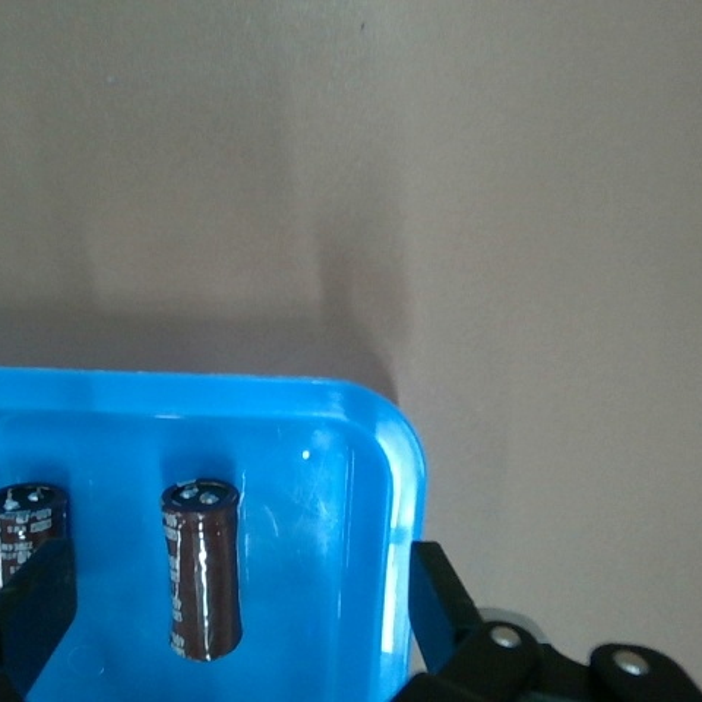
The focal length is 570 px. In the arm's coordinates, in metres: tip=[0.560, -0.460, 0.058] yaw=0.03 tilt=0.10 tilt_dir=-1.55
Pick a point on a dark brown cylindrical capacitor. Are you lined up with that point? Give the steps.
Dark brown cylindrical capacitor: at (201, 508)
Where the gripper would land: (252, 480)
Gap right in the image: about -0.017 m
Gap up in the image: about 0.001 m
Image right, in the arm's axes = (cos(yaw), sin(yaw)) = (cos(0.03), sin(0.03)) = (1.000, 0.030)
Image up, in the arm's axes = (-sin(yaw), cos(yaw)) = (-0.030, 1.000)
Move = gap right * image right + gap up * image up = -0.017 * (1.000, 0.030) + 0.001 * (-0.030, 1.000) = (-0.017, 0.000) m
Goal = tip + move = (0.560, -0.460) + (-0.017, 0.000) = (0.543, -0.460) m
Length of the move = sqrt((-0.017)^2 + 0.000^2) = 0.017 m
Lined up (within 0.02 m)? 0.017 < 0.02, so yes
